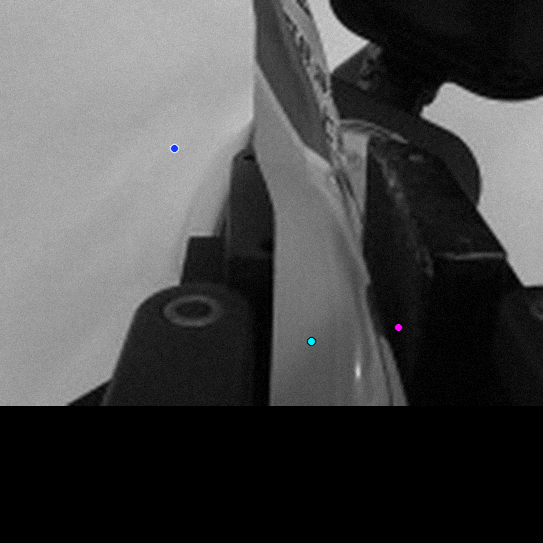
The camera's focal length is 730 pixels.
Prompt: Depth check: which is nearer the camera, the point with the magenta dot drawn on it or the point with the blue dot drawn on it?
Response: point with the magenta dot drawn on it

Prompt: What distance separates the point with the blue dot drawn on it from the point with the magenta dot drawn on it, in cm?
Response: 20.9

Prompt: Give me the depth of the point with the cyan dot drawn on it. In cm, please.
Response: 8.4

